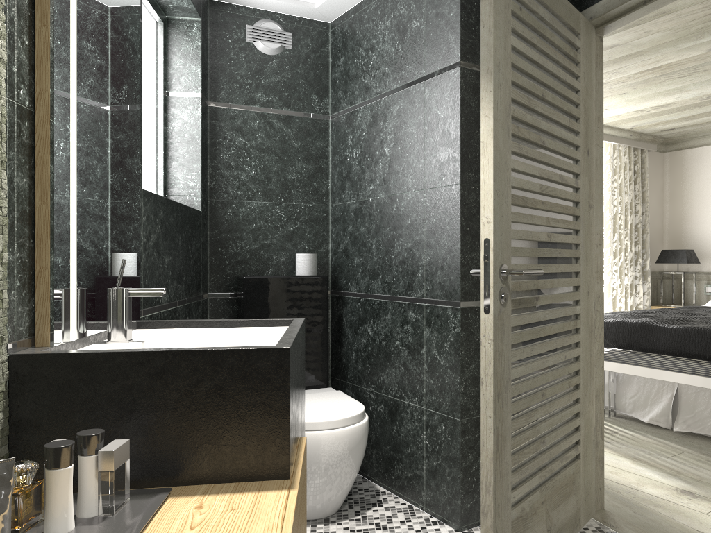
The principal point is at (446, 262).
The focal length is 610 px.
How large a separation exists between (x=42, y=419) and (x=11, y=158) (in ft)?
1.97

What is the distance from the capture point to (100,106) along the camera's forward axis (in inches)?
70.5

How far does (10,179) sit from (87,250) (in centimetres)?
36

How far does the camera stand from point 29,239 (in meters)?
1.47

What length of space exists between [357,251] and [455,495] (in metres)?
1.50

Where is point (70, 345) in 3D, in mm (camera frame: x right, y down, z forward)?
(-983, 220, 1586)

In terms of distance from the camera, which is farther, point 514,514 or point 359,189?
point 359,189

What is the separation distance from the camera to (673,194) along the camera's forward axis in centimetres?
782

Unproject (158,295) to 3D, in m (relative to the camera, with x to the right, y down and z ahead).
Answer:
(-0.85, 0.10, 1.79)

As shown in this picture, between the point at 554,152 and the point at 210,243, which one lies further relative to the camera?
the point at 210,243

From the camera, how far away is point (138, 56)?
84.2 inches

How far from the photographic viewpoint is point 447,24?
9.53ft

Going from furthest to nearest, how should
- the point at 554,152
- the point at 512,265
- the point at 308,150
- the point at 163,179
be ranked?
the point at 308,150 > the point at 163,179 > the point at 554,152 > the point at 512,265

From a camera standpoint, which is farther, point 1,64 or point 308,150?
point 308,150

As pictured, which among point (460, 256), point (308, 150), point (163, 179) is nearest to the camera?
point (460, 256)

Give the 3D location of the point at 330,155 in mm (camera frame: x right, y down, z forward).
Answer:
(-741, -686, 3891)

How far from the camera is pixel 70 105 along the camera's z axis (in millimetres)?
1587

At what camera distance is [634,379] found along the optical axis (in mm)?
4828

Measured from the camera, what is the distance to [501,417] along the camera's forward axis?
2190 mm

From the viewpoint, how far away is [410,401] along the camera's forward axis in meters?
3.16

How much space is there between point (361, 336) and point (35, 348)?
2.18 m

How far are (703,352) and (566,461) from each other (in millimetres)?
2158

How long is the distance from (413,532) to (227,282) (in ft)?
5.87
